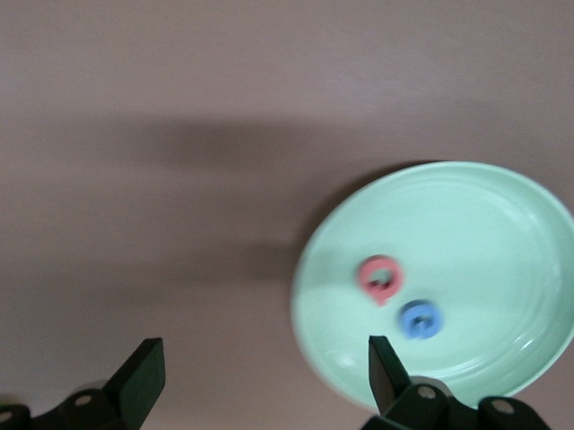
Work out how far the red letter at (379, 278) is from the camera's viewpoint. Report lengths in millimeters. Roughly 258 mm.
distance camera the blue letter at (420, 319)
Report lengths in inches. Roughly 10.4 in.
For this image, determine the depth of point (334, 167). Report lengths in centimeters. Roughly 24.0 cm.
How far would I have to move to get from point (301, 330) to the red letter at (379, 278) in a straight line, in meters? Roughly 0.069 m.
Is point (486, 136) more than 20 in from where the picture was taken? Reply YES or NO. NO.
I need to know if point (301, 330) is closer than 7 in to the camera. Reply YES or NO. NO.
